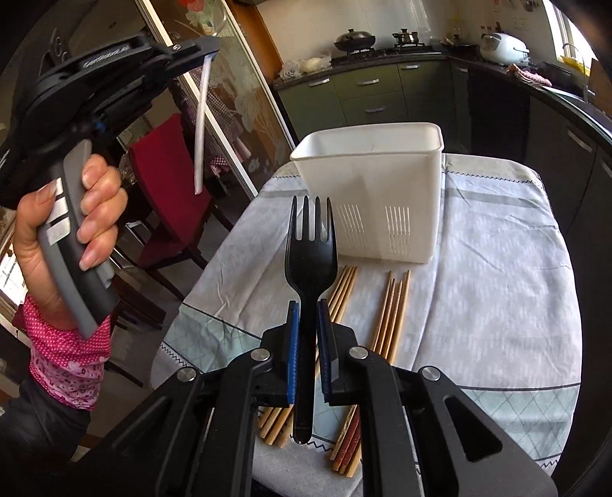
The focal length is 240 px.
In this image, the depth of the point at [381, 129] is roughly 0.210 meters.
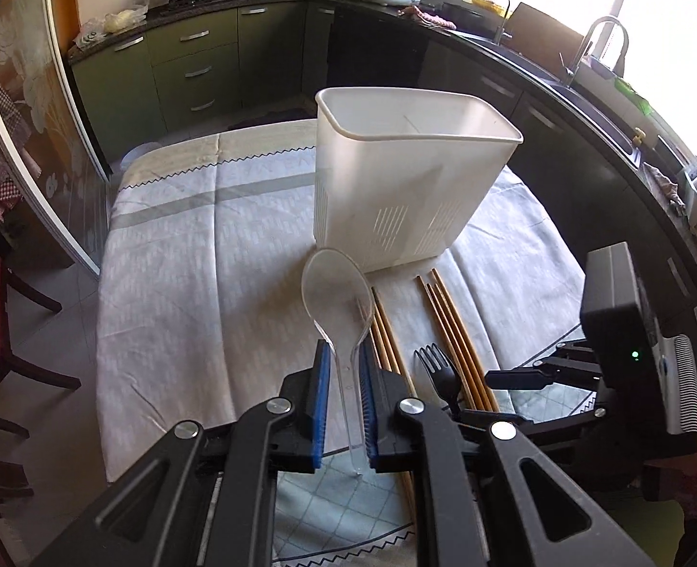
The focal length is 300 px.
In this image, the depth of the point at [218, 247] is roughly 0.277 meters.
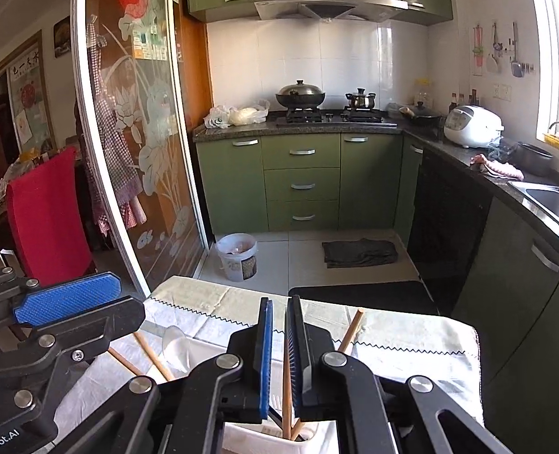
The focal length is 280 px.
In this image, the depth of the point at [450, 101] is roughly 1.526 meters.
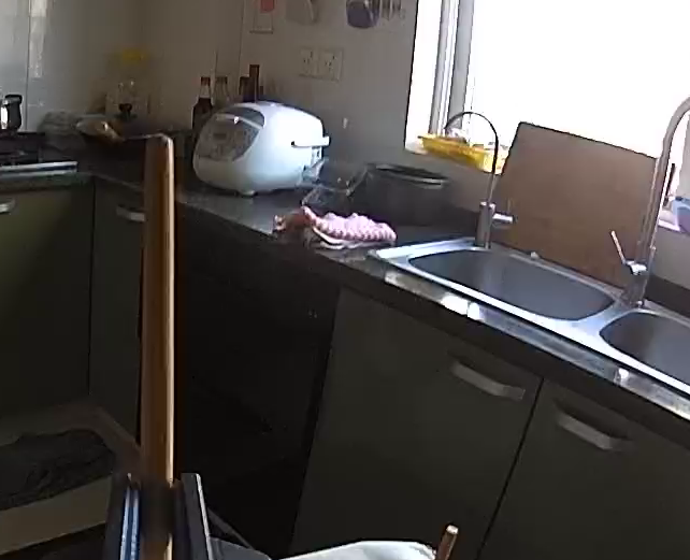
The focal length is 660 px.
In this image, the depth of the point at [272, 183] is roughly 1.552 meters.
